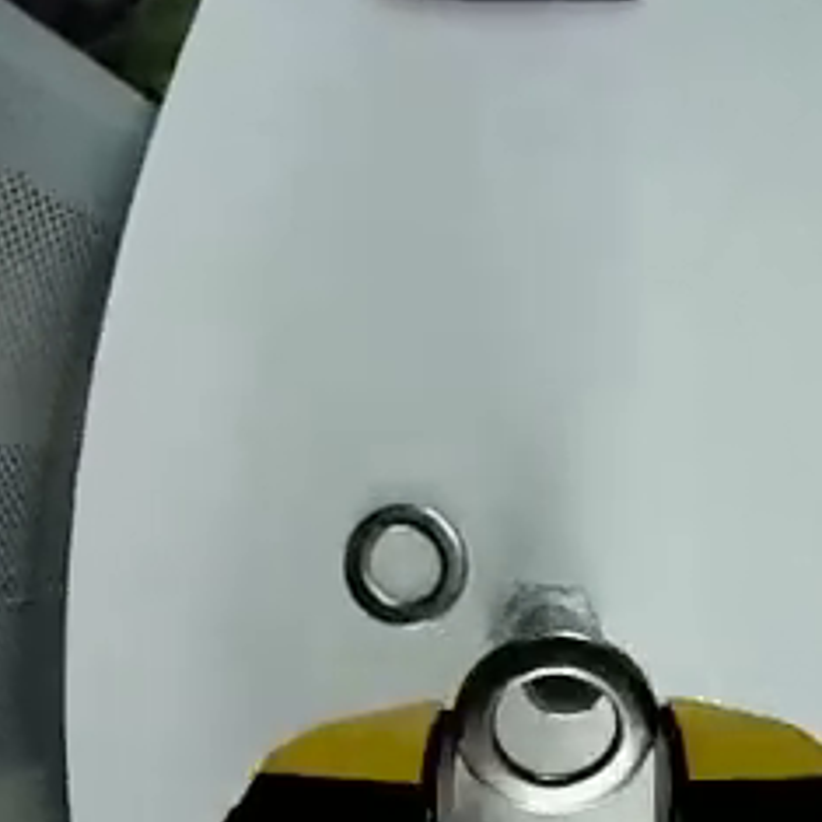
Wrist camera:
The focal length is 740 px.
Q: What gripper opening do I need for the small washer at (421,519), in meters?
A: 0.036 m.
